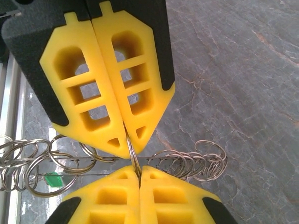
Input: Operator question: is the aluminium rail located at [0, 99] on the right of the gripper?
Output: no
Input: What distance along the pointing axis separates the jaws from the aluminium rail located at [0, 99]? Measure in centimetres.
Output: About 18.5 centimetres.
